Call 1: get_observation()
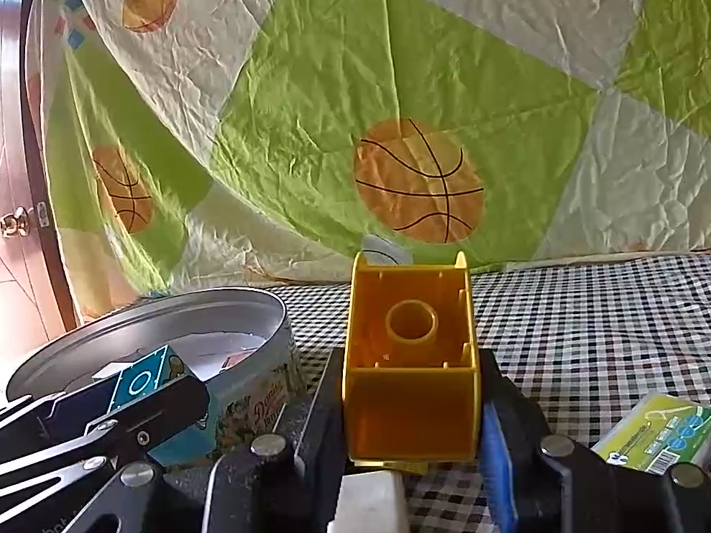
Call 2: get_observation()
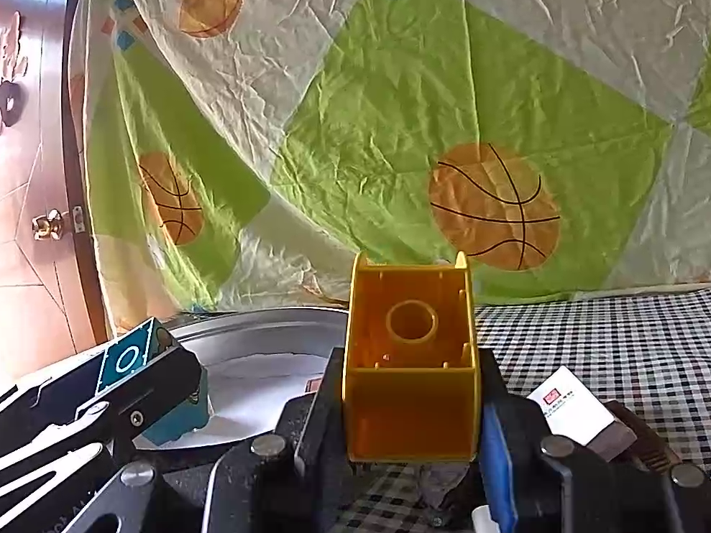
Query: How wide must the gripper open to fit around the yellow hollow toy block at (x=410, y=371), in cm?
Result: 3.1 centimeters
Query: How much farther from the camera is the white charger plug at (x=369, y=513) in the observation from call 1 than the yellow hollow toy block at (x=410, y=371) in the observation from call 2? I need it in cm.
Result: 7.6 centimeters
